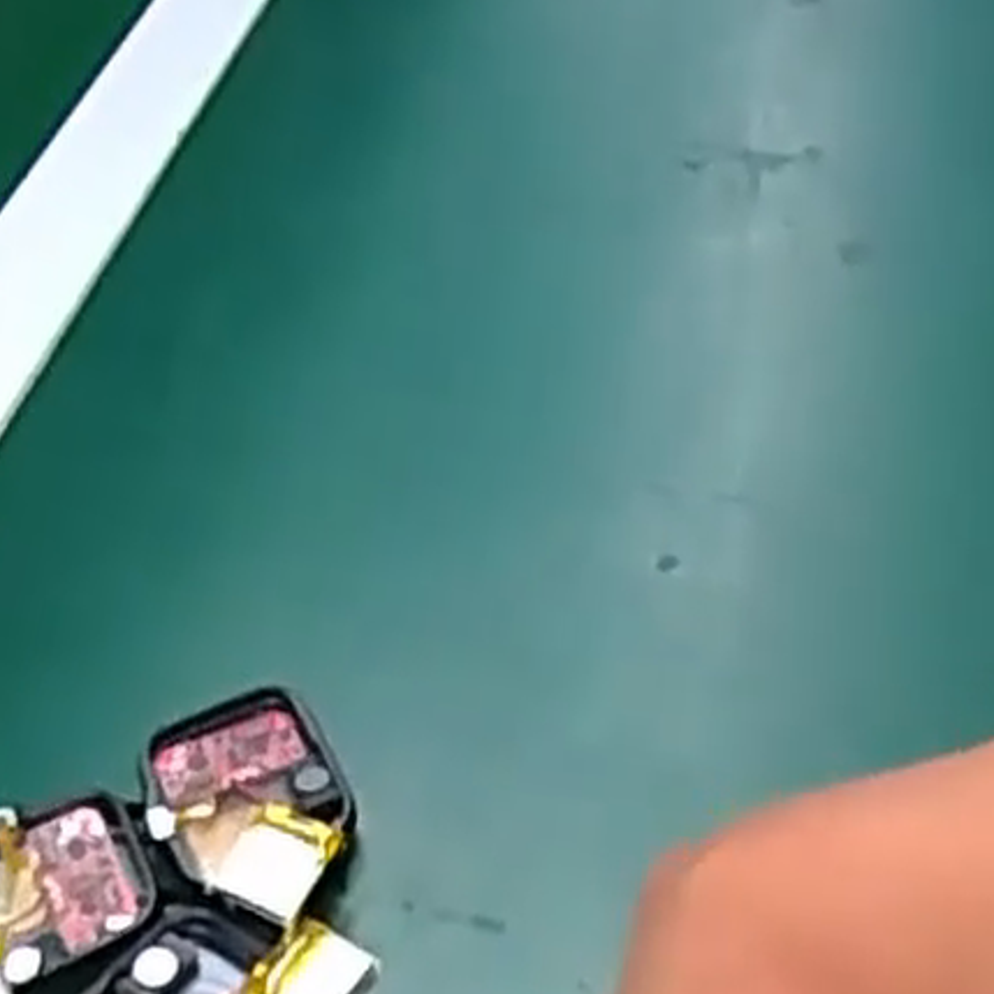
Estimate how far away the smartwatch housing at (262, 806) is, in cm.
35.1
